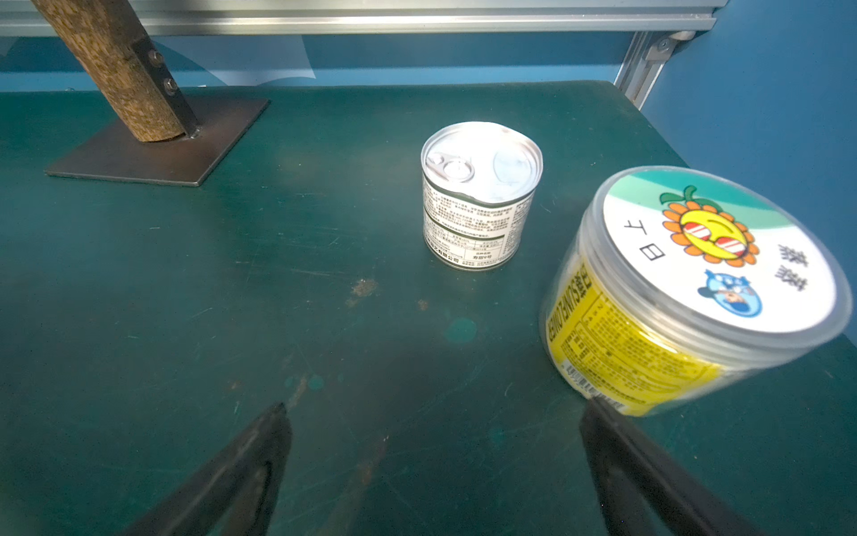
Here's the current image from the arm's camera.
Planning a pinch grasp on the silver can at pixel [480, 159]: how wide is it? Answer in a sentence.
The span of the silver can at pixel [480, 159] from edge to edge is 67 mm.
How far back from the lens is the silver can at pixel [480, 159]? Answer in a sentence.
Seen from the camera, the silver can at pixel [480, 159] lies at a depth of 198 mm.
